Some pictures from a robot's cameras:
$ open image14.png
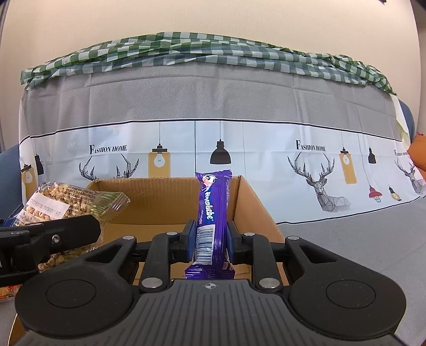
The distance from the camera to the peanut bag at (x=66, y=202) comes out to 4.8 inches.
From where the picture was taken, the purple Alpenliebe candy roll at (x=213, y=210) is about 5.5 inches away.
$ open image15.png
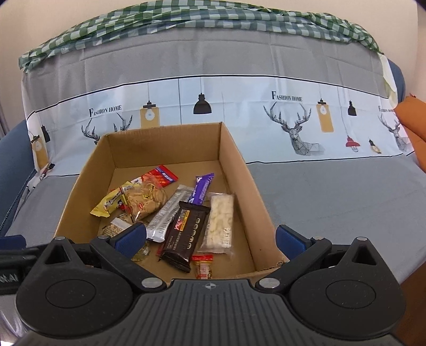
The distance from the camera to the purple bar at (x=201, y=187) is 15.1 inches.
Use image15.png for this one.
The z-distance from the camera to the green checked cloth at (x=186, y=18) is 18.7 inches.
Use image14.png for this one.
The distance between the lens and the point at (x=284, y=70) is 21.4 inches.
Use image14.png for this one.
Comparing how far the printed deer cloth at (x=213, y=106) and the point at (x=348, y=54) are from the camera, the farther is the point at (x=348, y=54).
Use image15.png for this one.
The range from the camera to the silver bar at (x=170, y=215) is 13.0 inches.
